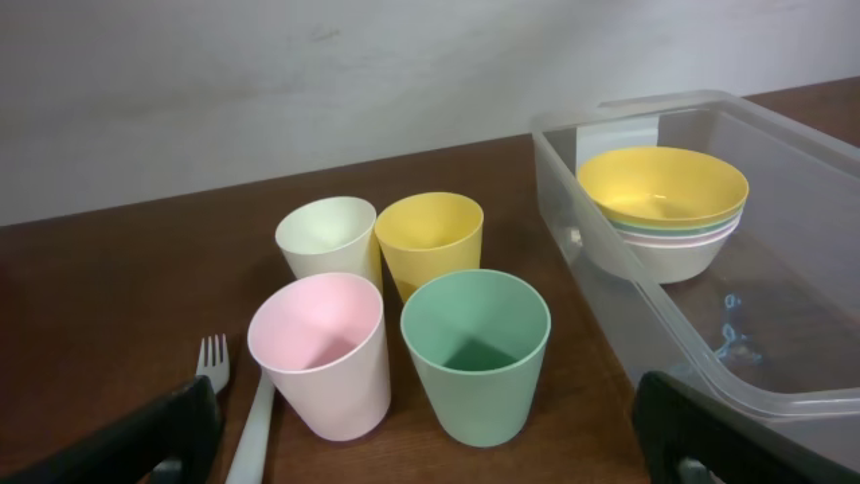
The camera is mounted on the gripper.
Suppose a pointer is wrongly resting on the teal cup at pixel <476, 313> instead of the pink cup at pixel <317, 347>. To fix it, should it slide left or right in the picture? left
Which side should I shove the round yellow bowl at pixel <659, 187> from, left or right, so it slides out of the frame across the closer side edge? left
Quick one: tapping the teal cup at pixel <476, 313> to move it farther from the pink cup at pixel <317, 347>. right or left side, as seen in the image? left
